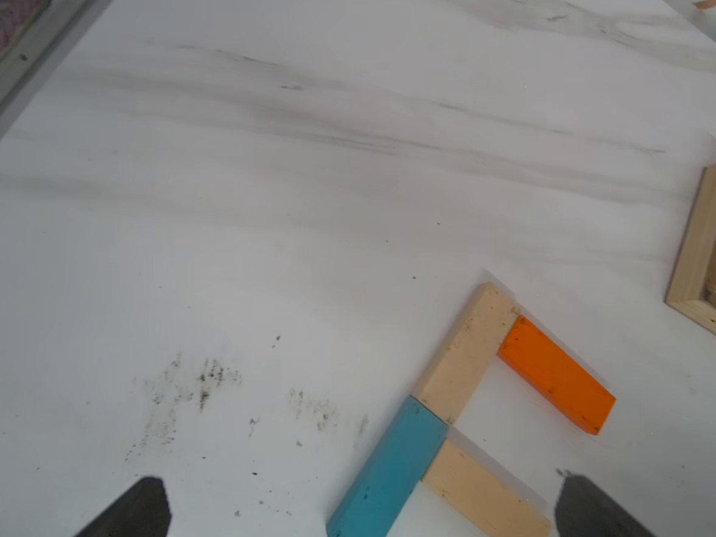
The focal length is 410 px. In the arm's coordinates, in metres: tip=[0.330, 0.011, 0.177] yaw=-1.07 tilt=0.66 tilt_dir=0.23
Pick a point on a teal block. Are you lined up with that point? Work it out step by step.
Teal block: at (404, 453)
Spot straight below the gripper: (311, 402)
Error right in the picture ≈ 0.055 m
Error up in the picture ≈ -0.028 m
Picture right, in the arm's axes = (cos(yaw), sin(yaw)) = (cos(-1.07), sin(-1.07)) = (0.480, -0.877)
Picture up, in the arm's axes = (-sin(yaw), cos(yaw)) = (0.877, 0.480)
Move = error right · picture right + error up · picture up = 0.055 · (0.480, -0.877) + (-0.028) · (0.877, 0.480) = (0.002, -0.062) m
Goal = tip + move = (0.330, 0.011) + (0.002, -0.062) = (0.332, -0.051) m
Length of the move = √(0.002² + (-0.062)²) = 0.062 m
Lined up (within 0.02 m)? 0.062 ≥ 0.02, so no
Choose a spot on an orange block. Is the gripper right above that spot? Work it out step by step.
Orange block: at (534, 357)
Spot straight below the gripper: (311, 402)
Error right in the picture ≈ 0.147 m
Error up in the picture ≈ 0.025 m
Picture right, in the arm's axes = (cos(yaw), sin(yaw)) = (cos(-1.07), sin(-1.07)) = (0.480, -0.877)
Picture up, in the arm's axes = (-sin(yaw), cos(yaw)) = (0.877, 0.480)
Move = error right · picture right + error up · picture up = 0.147 · (0.480, -0.877) + 0.025 · (0.877, 0.480) = (0.092, -0.117) m
Goal = tip + move = (0.330, 0.011) + (0.092, -0.117) = (0.422, -0.106) m
Length of the move = √(0.092² + (-0.117)²) = 0.149 m
Lined up (within 0.02 m)? 0.149 ≥ 0.02, so no
